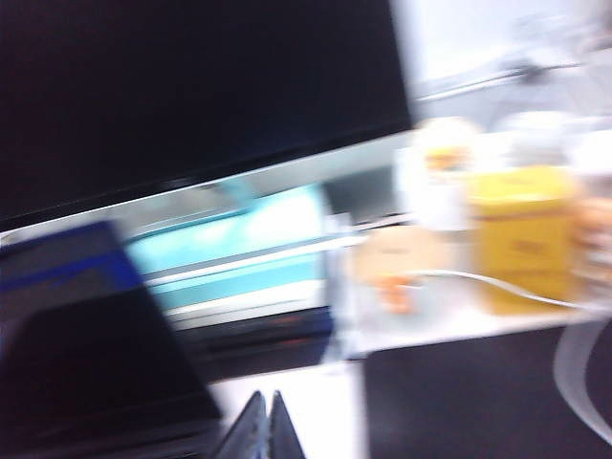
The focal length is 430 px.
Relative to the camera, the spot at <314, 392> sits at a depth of 42 cm.
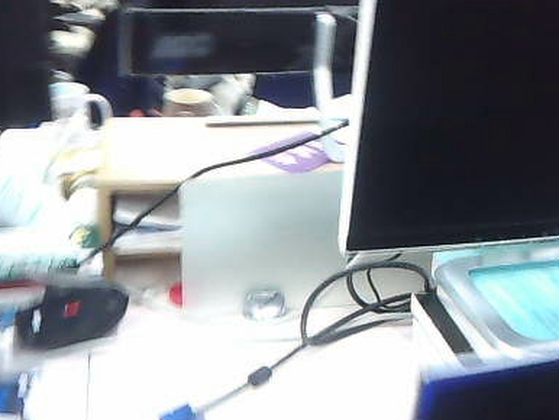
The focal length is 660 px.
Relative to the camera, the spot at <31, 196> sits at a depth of 72 cm.
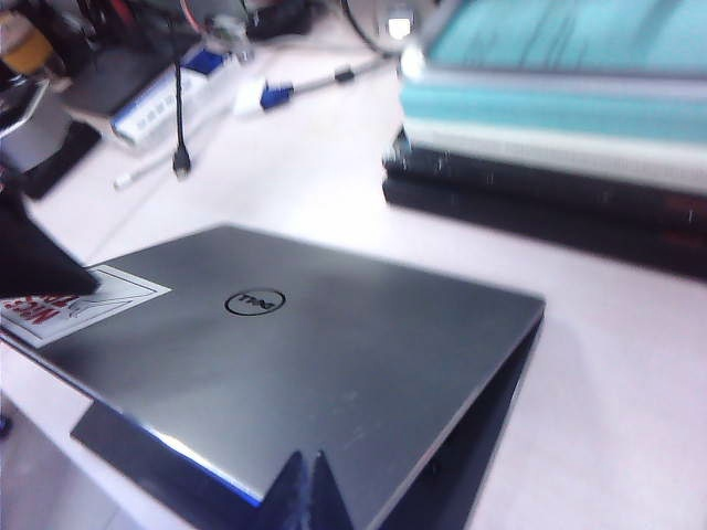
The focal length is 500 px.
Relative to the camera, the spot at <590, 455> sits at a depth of 29 cm.
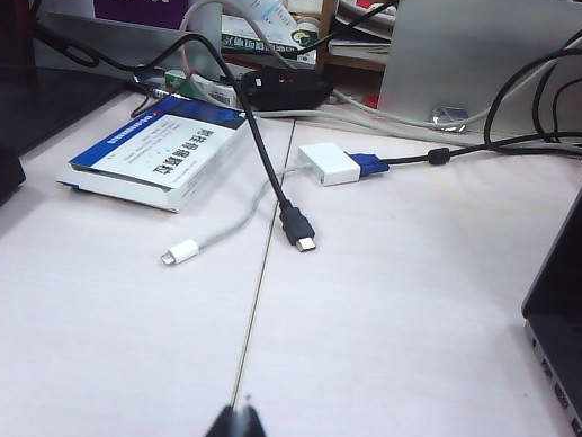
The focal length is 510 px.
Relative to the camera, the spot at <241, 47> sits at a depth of 63 cm.
